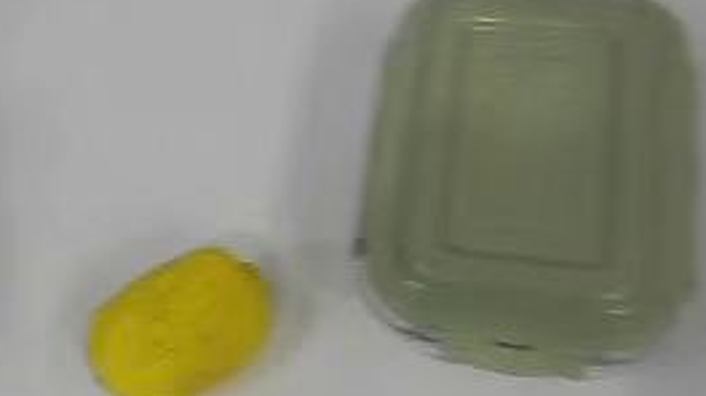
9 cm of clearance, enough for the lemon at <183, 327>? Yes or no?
Yes.
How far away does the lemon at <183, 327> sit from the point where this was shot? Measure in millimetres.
443 mm.
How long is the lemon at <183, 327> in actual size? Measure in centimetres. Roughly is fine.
7 cm.
